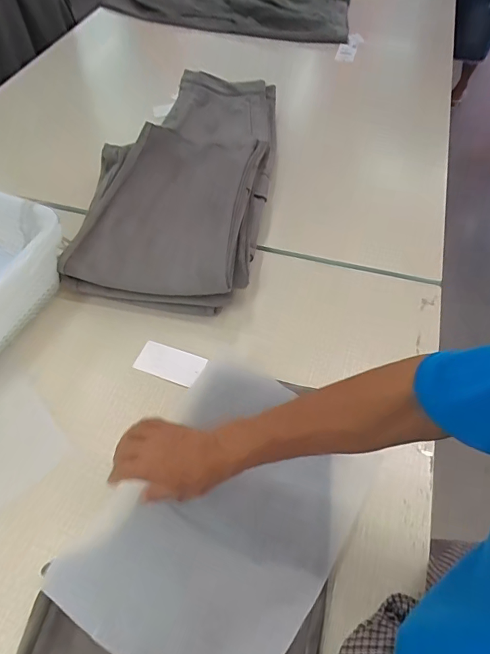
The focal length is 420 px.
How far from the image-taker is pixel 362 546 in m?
0.50

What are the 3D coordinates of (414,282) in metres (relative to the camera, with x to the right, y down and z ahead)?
(0.290, -0.076, 0.713)

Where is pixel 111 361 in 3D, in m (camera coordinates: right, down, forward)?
(-0.212, 0.055, 0.663)

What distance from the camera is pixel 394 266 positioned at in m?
2.29

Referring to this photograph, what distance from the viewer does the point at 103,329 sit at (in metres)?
0.69

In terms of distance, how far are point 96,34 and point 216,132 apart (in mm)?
746

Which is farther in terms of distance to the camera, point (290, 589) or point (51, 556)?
point (51, 556)

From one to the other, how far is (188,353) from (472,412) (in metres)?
0.44

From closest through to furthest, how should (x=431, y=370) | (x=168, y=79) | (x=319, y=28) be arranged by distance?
1. (x=431, y=370)
2. (x=319, y=28)
3. (x=168, y=79)

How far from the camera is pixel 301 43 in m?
1.11

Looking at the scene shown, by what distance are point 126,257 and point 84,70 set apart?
103.9 centimetres

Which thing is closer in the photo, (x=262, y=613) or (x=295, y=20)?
(x=262, y=613)

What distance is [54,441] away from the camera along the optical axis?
600 millimetres

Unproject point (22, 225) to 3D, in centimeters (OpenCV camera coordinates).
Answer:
(-34.8, -15.9, 65.5)

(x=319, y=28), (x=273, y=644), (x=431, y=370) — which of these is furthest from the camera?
(x=319, y=28)

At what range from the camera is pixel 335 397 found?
1.270ft

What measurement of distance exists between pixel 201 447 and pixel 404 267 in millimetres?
2058

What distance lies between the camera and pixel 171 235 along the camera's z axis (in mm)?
724

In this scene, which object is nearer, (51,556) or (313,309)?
(51,556)

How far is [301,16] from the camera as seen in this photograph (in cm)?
109.7

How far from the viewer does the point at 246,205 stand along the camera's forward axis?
0.73 meters

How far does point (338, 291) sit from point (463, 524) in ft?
1.87

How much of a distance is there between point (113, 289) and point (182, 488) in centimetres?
37.3
